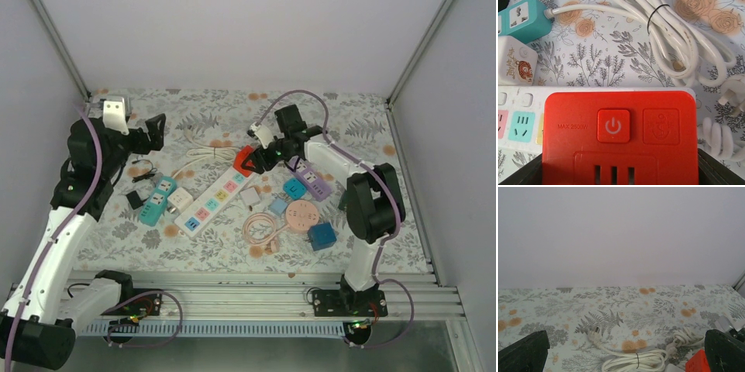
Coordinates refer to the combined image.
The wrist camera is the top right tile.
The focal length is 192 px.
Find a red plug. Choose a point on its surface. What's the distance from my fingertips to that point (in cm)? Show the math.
Where the fingertips would meet: pixel (621, 160), depth ≈ 9.5 cm
Red plug: pixel (619, 136), depth ≈ 6.8 cm
Forward = object depth - fingertip depth = 6.8 - 9.5 = -2.7 cm
Right of the fingertips ≈ -0.1 cm
Down from the fingertips ≈ -1.9 cm
Total distance = sqrt(forward^2 + right^2 + down^2) = sqrt((-2.7)^2 + (-0.1)^2 + (-1.9)^2) = 3.3 cm
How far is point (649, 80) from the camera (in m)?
0.21
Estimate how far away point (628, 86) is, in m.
0.22
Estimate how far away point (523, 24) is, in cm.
26.4
